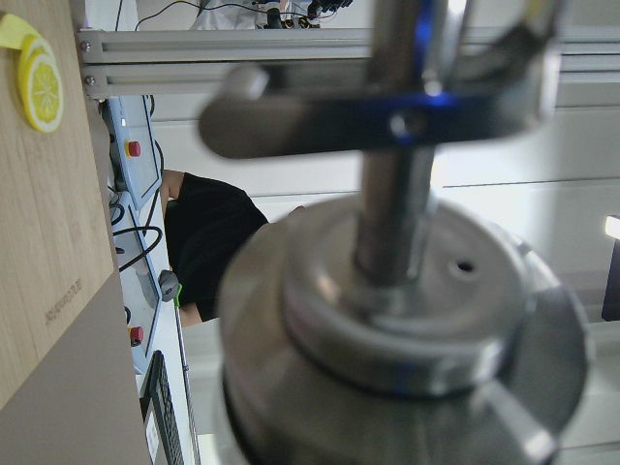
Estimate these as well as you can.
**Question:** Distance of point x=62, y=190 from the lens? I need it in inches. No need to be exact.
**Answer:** 15 in

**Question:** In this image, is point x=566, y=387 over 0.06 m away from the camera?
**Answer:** yes

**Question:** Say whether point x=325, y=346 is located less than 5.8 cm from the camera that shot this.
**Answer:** no

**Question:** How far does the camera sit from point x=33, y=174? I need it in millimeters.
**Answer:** 329 mm

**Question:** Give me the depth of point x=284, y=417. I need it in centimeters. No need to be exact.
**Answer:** 10 cm

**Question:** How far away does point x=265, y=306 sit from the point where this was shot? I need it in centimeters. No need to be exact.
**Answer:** 12 cm

